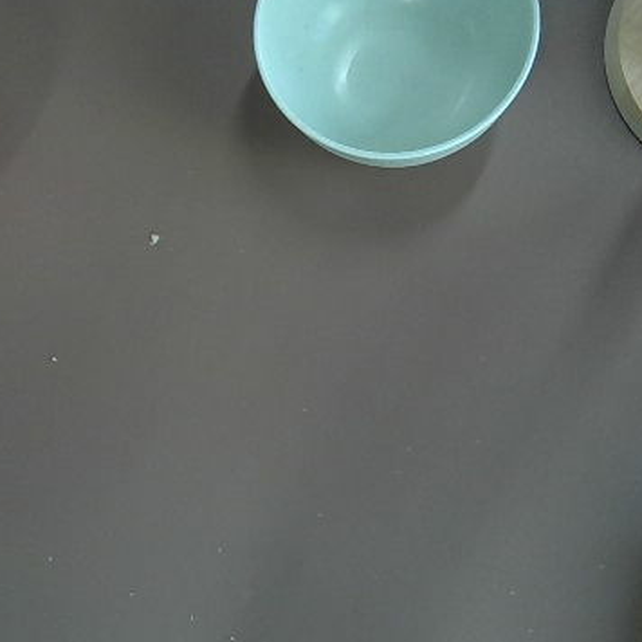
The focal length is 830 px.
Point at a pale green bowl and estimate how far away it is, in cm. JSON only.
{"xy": [395, 18], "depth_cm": 44.1}
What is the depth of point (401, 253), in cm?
43.2
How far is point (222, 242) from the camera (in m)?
0.442
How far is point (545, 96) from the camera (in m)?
0.438
